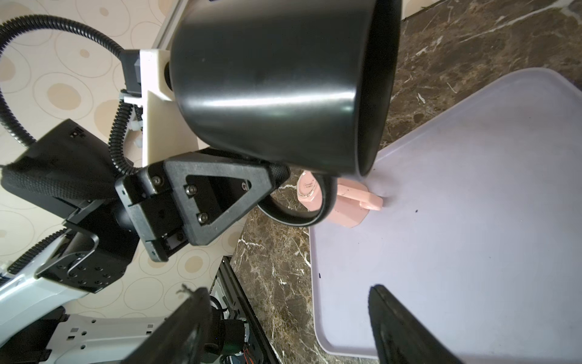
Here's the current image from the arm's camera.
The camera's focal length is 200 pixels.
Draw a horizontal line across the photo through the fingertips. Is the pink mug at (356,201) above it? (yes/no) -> Yes
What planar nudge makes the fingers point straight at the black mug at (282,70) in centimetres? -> left: 0.2, up: 8.8
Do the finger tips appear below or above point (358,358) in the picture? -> Above
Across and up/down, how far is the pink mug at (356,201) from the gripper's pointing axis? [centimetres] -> right: 10.7, down: 8.7
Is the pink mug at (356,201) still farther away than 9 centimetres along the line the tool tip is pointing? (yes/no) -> Yes
